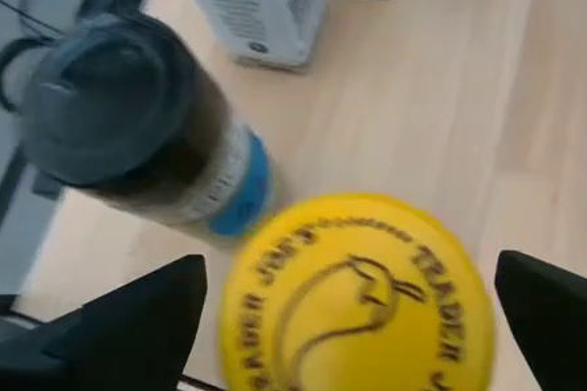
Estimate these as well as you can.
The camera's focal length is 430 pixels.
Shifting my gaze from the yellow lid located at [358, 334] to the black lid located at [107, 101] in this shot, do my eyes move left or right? left
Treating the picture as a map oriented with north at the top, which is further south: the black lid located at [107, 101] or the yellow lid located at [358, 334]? the yellow lid
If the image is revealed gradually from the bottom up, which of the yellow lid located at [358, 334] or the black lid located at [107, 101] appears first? the yellow lid
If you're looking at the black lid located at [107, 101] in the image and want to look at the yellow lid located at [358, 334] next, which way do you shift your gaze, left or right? right
